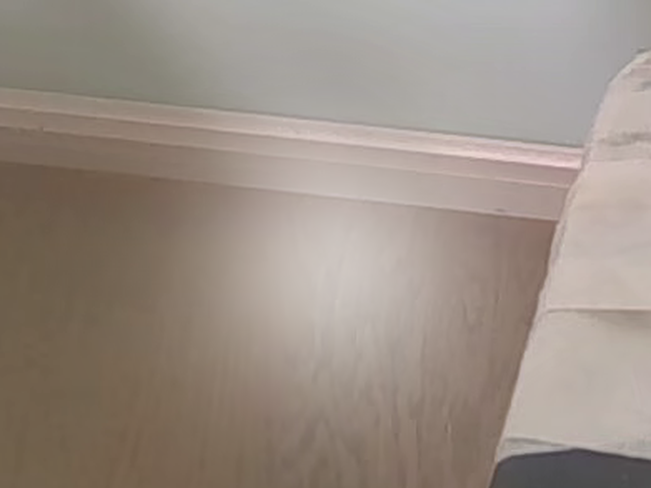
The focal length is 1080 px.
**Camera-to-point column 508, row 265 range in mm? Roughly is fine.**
736

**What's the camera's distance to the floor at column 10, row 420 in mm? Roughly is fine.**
760

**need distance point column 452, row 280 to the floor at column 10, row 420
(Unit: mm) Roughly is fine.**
294

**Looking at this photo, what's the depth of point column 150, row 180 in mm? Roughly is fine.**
805

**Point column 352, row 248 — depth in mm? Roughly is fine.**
760

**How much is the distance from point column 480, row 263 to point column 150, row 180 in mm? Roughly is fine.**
242

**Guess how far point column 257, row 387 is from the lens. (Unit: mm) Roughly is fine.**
738

